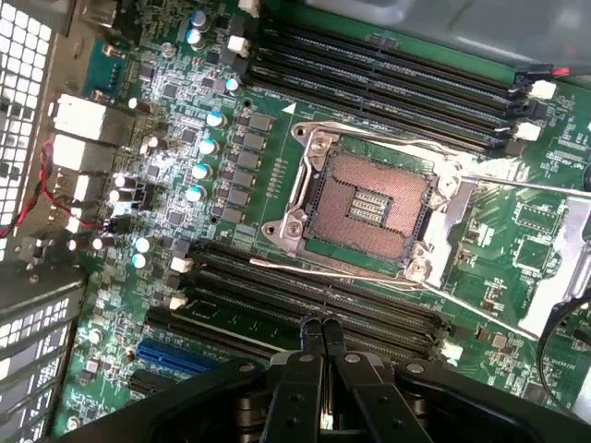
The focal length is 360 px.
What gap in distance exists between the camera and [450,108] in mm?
187

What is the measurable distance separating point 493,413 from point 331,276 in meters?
0.123

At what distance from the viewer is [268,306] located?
203 mm

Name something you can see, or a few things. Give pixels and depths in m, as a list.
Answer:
- bare CPU socket [368,198]: 0.196 m

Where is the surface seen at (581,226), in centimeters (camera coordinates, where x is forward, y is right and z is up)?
(13.6, 10.8, 0.0)

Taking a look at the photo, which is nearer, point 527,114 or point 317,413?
point 317,413

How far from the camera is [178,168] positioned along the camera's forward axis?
20.3 centimetres

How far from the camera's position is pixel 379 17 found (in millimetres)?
182

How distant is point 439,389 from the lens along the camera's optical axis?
0.092m

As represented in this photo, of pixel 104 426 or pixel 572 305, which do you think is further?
pixel 572 305

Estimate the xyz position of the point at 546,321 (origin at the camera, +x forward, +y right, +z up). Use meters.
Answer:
(0.139, 0.097, -0.037)

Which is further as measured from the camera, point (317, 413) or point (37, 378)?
point (37, 378)

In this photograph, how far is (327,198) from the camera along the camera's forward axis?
197mm

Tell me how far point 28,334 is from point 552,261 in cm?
27.1

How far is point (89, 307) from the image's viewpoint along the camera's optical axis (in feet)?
0.707

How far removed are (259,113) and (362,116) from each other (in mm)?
55

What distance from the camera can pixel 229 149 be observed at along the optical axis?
0.200 metres

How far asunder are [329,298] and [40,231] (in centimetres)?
15.8
